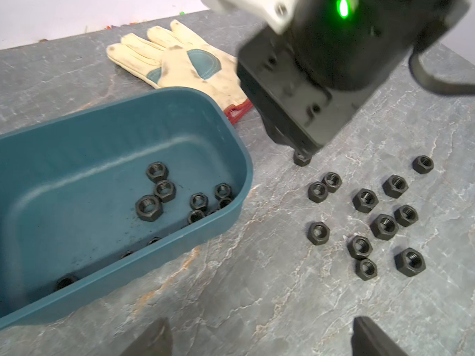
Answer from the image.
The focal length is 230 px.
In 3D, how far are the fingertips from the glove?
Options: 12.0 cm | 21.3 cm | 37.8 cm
37.8 cm
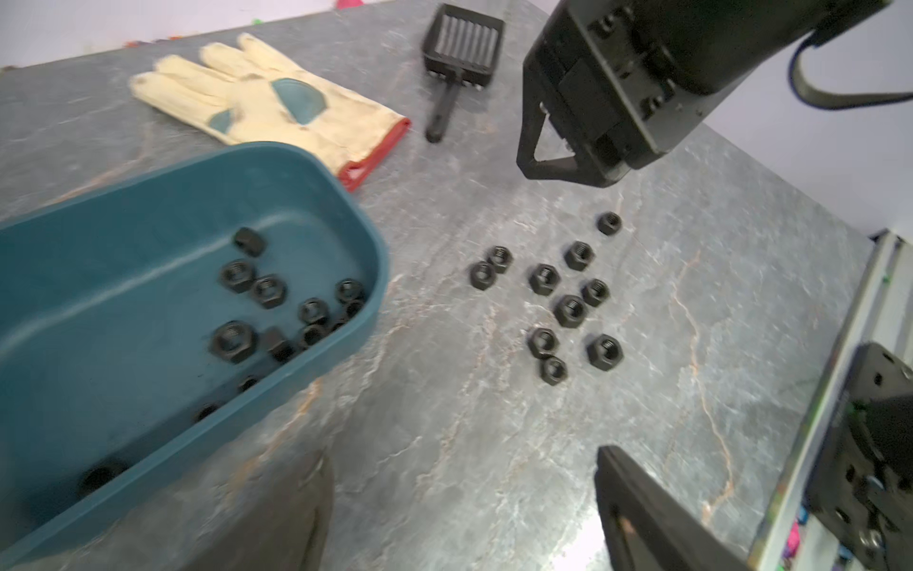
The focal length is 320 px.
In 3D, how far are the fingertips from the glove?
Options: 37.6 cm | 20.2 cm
37.6 cm
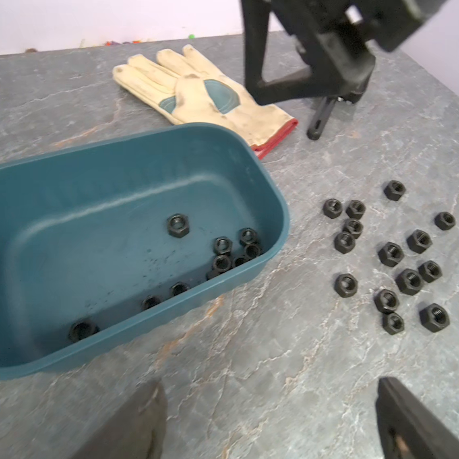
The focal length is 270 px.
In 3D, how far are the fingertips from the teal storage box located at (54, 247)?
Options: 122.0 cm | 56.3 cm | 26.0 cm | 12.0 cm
26.0 cm
